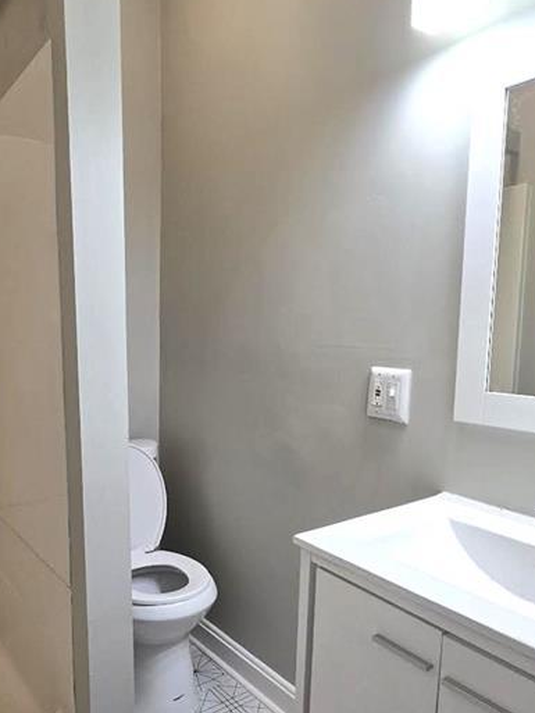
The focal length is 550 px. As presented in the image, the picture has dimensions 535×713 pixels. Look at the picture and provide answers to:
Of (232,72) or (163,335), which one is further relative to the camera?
(163,335)

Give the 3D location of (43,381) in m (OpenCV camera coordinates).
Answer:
(-0.58, 0.07, 1.42)

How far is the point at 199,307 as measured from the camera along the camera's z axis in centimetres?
207

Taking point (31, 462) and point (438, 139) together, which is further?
point (31, 462)

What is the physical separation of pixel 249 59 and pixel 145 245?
0.78m

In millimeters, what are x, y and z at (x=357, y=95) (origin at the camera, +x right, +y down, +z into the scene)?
(226, -656, 1482)

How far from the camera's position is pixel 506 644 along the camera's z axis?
2.28 feet

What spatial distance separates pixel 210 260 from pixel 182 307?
25 centimetres

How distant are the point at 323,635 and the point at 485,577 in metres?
0.34

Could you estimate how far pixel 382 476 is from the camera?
1.40 meters

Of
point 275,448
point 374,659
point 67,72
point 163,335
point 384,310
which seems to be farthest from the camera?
point 163,335

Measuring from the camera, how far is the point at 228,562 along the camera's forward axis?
1.94 m

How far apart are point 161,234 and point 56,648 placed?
1.55 metres

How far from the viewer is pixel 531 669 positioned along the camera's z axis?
680mm

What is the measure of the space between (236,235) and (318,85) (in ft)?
1.67

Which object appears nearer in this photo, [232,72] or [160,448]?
[232,72]

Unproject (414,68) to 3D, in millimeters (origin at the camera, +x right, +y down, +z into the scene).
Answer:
(334, -652, 1348)

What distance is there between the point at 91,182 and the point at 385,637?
1.07 meters

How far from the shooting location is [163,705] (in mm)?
1644

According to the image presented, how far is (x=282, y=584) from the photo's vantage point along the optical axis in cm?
170

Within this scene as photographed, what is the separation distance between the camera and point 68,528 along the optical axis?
1308 mm

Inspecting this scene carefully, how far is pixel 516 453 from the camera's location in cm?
113

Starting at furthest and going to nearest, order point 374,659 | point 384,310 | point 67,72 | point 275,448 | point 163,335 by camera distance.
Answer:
point 163,335 > point 275,448 > point 384,310 > point 67,72 > point 374,659
